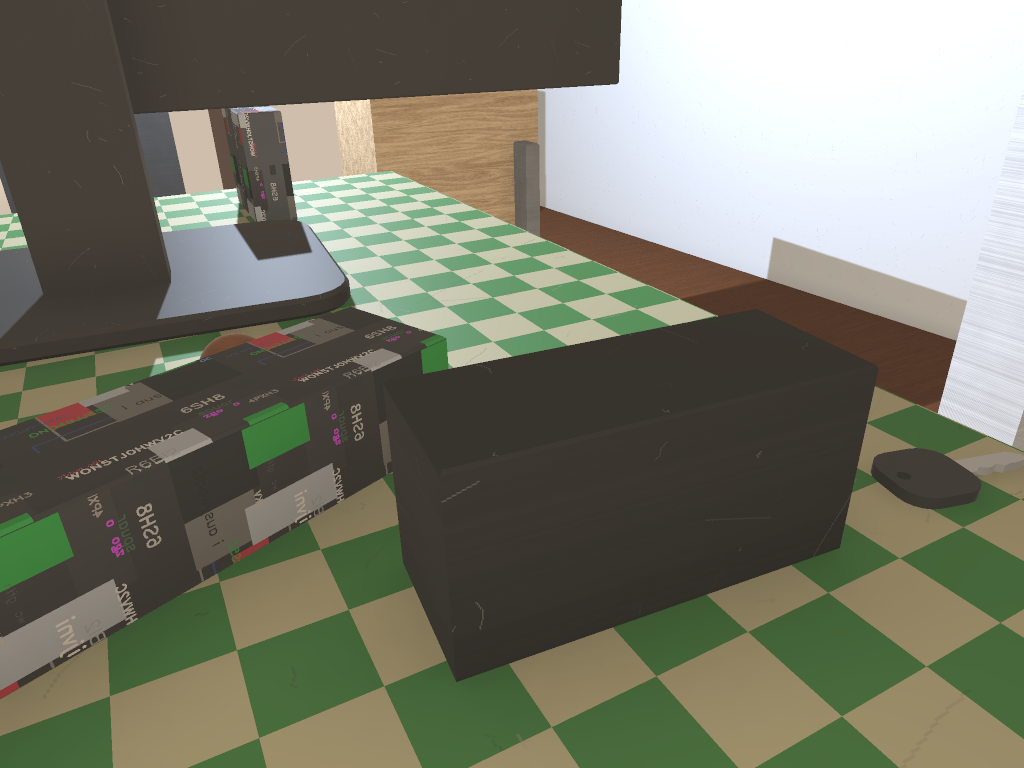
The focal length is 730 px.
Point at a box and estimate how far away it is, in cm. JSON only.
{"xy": [260, 162], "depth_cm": 49.3}
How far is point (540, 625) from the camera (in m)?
0.154
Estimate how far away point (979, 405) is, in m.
1.184
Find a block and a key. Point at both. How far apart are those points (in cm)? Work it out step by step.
Block: at (619, 477), depth ~ 14.6 cm
Key: at (937, 475), depth ~ 20.9 cm
Offset in the image plane ~ 10.0 cm
Depth offset = 20.9 - 14.6 = 6.3 cm
Total distance = sqrt(offset in the image plane**2 + depth offset**2) = sqrt(10.0**2 + 6.3**2) = 11.8 cm
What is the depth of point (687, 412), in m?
0.147
